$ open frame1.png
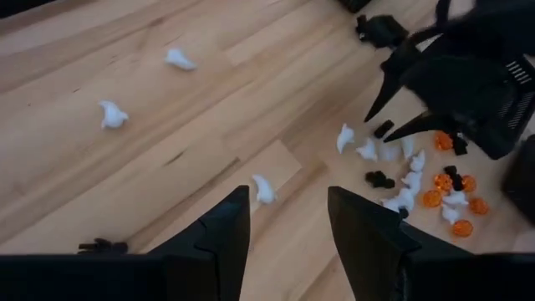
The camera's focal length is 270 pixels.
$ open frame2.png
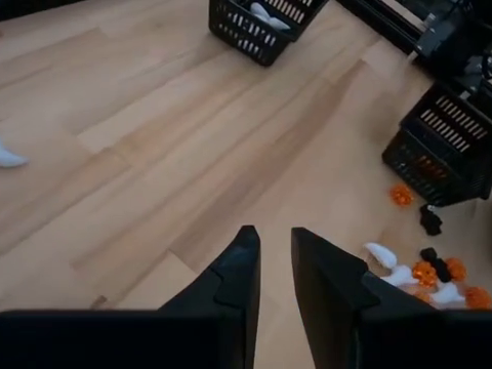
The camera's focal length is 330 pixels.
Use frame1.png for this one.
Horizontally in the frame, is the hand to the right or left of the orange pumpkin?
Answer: left
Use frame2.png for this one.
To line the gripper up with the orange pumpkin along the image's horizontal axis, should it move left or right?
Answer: right
